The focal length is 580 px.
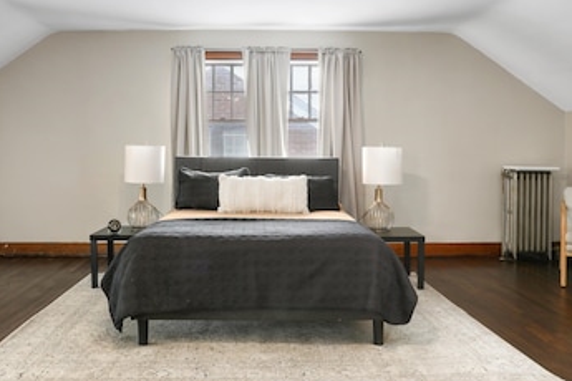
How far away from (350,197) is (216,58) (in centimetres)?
212

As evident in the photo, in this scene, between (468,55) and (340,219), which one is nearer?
(340,219)

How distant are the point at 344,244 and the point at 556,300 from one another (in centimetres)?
217

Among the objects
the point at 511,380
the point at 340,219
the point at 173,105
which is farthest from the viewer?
the point at 173,105

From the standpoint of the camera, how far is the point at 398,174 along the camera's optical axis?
218 inches

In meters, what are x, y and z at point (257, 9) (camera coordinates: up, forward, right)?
(1.69, 5.40, -0.27)

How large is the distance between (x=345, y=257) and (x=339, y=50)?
11.0 feet

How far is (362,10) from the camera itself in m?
5.45

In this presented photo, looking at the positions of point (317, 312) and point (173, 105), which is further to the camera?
point (173, 105)

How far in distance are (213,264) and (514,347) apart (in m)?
1.89

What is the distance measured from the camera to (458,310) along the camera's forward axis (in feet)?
14.5

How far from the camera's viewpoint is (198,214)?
5107mm

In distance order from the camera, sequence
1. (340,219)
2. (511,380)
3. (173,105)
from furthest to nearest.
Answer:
(173,105) > (340,219) > (511,380)

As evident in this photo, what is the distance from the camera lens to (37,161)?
20.7 feet

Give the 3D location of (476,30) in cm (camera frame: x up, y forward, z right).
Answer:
(163, 598, 193)

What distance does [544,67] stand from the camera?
5.85 metres

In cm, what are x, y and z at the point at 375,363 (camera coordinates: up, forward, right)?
(-97, 333, 50)

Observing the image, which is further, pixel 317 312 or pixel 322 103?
pixel 322 103

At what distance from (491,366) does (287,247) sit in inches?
51.6

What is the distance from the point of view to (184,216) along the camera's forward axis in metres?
5.00

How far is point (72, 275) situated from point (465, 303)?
348cm

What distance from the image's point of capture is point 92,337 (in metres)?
3.69

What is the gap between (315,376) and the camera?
10.3 feet
